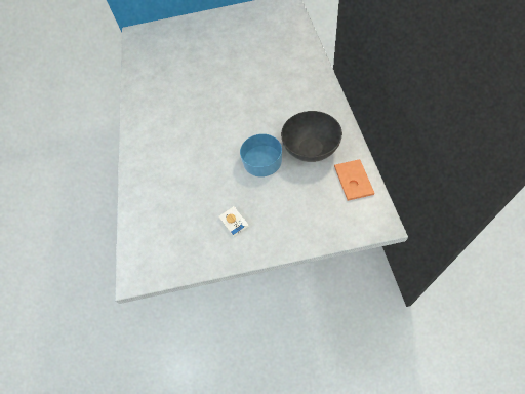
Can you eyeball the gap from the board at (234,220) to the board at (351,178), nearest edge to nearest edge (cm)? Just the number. 28
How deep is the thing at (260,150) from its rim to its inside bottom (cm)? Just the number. 5
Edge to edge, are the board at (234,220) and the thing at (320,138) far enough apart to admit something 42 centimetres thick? No
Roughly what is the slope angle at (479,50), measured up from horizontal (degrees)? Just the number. 90
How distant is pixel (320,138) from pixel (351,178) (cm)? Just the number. 17
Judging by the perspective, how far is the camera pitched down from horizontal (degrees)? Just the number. 58
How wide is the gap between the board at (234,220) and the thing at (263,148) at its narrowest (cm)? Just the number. 12
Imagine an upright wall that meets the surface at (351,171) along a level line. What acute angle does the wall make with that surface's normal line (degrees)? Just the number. 0
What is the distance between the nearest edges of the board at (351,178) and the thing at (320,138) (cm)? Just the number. 3
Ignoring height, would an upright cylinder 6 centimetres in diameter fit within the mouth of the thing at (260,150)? Yes
